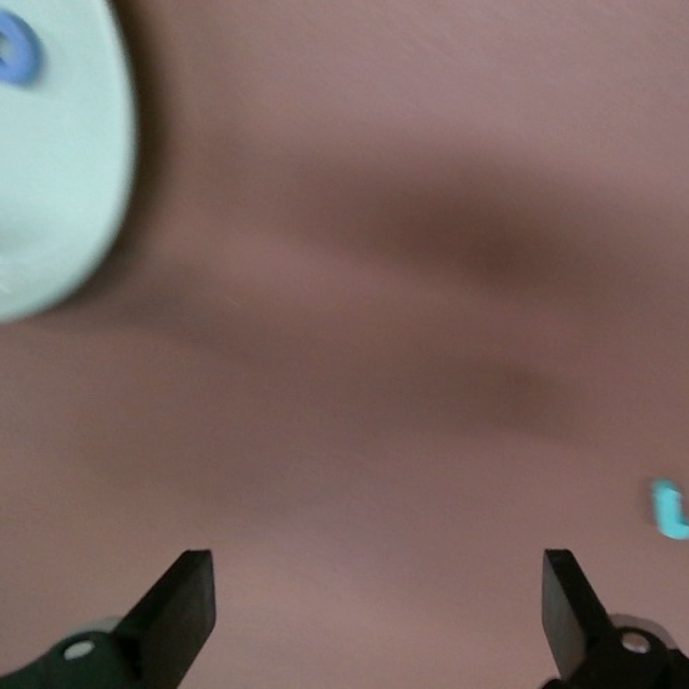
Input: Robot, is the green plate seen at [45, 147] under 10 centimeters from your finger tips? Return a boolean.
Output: False
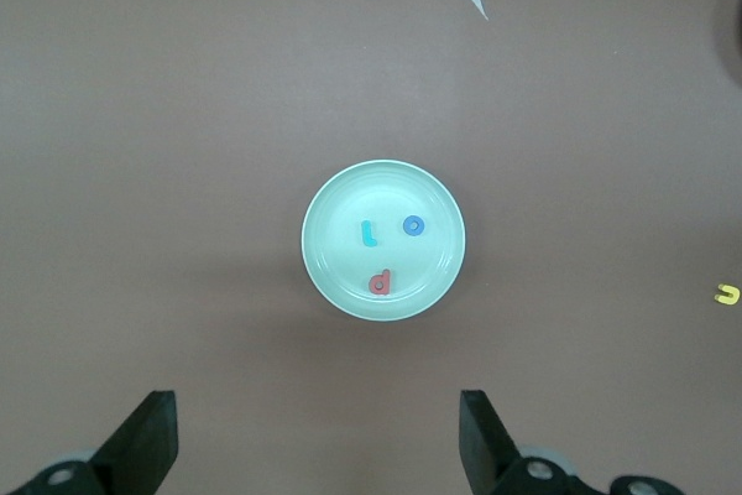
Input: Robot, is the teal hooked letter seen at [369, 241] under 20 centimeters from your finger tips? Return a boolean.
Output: False
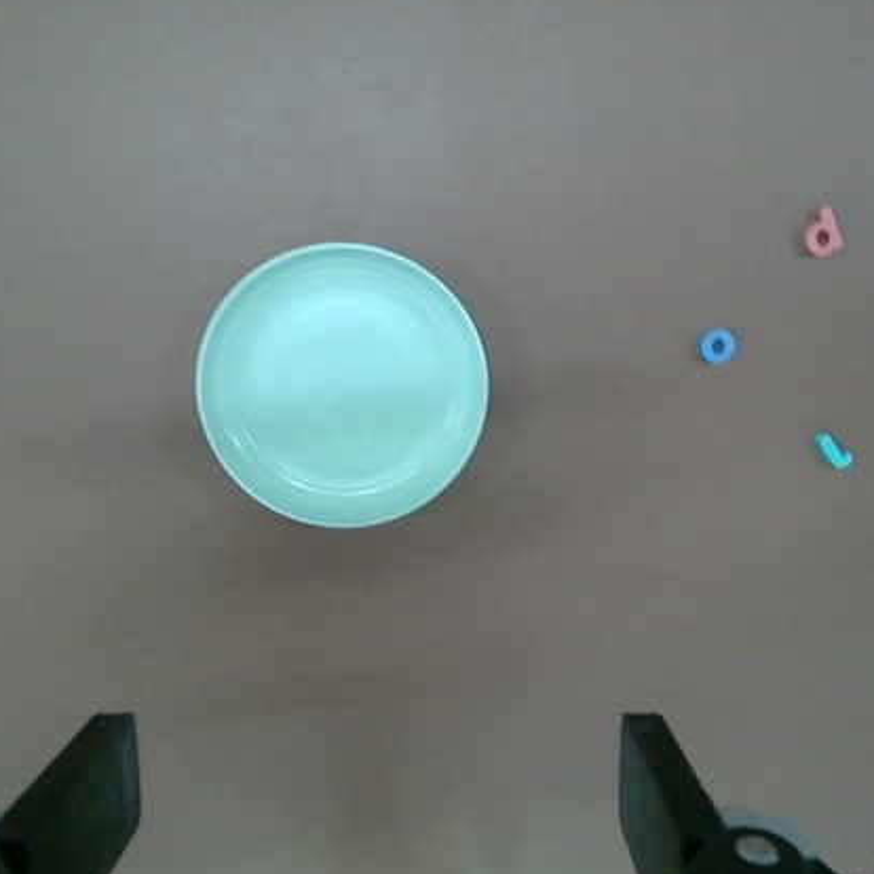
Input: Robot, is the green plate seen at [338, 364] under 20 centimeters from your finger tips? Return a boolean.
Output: False
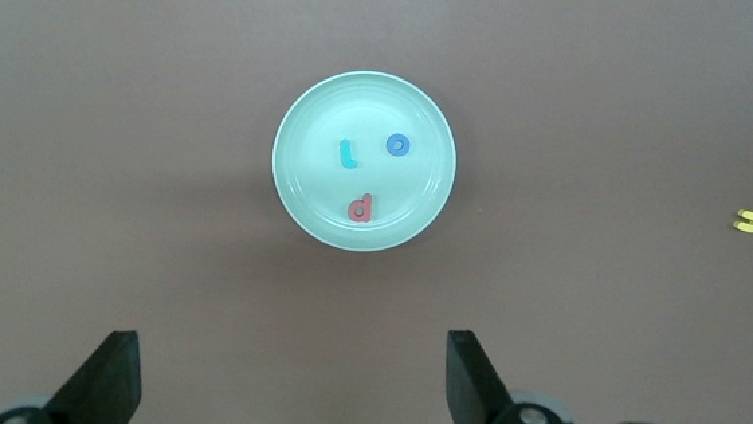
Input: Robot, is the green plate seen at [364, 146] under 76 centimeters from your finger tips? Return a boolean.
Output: True
